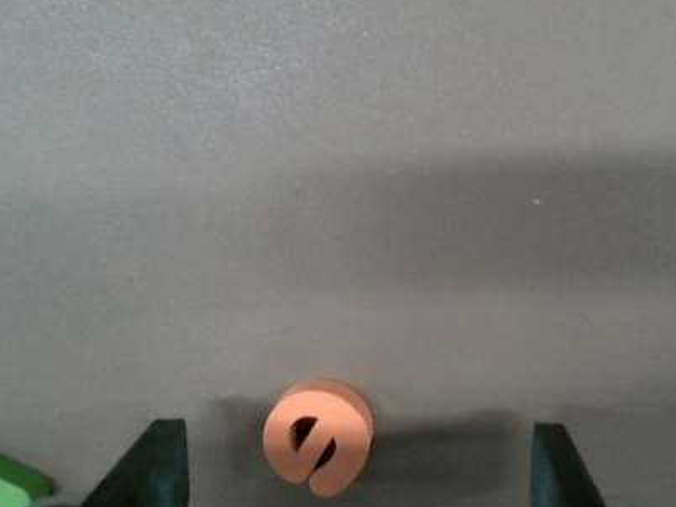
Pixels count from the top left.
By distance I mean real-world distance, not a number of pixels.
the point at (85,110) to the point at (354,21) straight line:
6.9 cm
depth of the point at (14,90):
16.5 cm
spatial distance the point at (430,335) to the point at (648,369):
5.3 cm
